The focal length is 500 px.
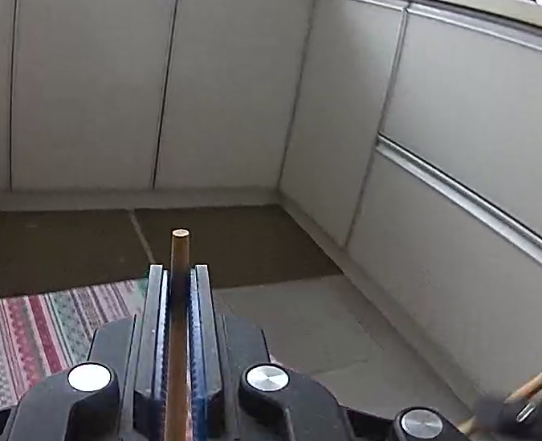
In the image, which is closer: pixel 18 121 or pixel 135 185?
pixel 18 121

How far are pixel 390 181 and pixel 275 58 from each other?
496 millimetres

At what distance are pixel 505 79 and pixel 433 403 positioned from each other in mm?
650

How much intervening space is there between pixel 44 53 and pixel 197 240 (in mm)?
636

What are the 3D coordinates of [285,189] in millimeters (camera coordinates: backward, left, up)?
(-1529, -45, 93)

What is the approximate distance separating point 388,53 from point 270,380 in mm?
1103

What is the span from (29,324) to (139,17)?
2.740 feet

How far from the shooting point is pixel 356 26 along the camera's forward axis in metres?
1.155

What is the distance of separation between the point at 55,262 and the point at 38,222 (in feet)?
0.619

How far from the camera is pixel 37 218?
123.9cm

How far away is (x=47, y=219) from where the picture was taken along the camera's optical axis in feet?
4.079

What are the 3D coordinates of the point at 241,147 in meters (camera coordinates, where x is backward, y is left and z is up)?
(-1.432, 0.085, 0.212)

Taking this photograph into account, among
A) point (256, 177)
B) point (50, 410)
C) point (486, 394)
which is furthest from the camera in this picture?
point (256, 177)

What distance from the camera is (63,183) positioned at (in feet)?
4.080

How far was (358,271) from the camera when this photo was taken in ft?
4.207

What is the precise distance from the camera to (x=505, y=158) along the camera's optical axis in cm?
82.6

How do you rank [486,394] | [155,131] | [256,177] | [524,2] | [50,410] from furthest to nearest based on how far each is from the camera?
1. [256,177]
2. [155,131]
3. [486,394]
4. [524,2]
5. [50,410]

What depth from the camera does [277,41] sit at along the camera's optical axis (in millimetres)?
1306

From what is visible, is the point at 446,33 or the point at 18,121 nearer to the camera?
the point at 446,33

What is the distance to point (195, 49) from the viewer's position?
1215mm

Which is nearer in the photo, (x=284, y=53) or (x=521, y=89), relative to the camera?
(x=521, y=89)

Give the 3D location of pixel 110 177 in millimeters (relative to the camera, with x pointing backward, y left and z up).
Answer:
(-1298, 435, 115)

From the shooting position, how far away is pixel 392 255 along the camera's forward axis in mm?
1122
